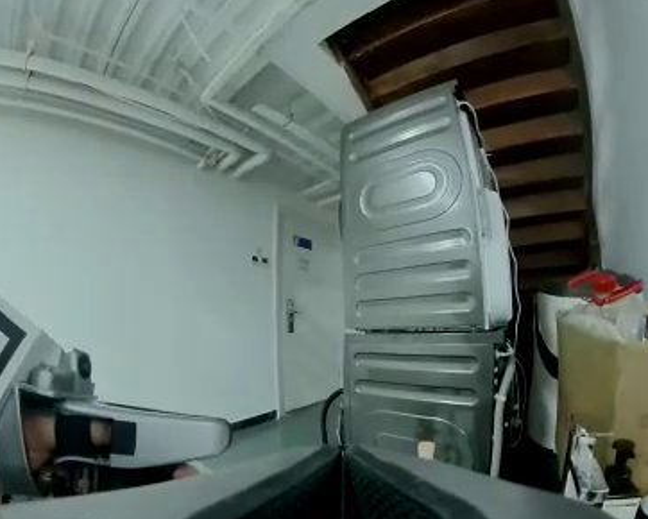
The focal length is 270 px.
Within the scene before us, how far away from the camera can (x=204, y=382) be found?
1.849 meters

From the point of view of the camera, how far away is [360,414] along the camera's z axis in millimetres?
815

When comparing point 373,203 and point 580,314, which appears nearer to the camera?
point 580,314

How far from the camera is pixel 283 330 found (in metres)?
2.501

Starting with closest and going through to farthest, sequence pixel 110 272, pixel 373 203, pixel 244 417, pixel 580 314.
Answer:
pixel 580 314 → pixel 373 203 → pixel 110 272 → pixel 244 417

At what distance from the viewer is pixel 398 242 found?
2.784 ft

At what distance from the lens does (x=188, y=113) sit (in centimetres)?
169.7

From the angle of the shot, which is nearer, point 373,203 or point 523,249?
point 373,203

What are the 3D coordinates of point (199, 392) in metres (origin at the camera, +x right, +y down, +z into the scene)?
(-0.964, 0.976, 1.794)

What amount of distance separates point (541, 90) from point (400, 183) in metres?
1.179

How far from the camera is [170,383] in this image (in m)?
1.663

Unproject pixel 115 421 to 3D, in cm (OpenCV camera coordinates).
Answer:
(-10.6, 7.5, 10.1)

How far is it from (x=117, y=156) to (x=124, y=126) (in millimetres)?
222

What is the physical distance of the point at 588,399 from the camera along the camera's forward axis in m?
0.329

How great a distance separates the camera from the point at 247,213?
247.1 centimetres

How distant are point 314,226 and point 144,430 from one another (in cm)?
302.3

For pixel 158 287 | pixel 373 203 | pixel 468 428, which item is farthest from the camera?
pixel 158 287

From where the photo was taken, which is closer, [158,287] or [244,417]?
[158,287]

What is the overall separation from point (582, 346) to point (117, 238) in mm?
2313

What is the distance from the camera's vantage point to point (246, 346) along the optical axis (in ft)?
7.158

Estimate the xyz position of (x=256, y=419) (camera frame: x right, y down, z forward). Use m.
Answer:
(-0.616, 1.386, 2.080)

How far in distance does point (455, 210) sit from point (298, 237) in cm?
222.3

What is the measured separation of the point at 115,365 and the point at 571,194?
327.3 cm
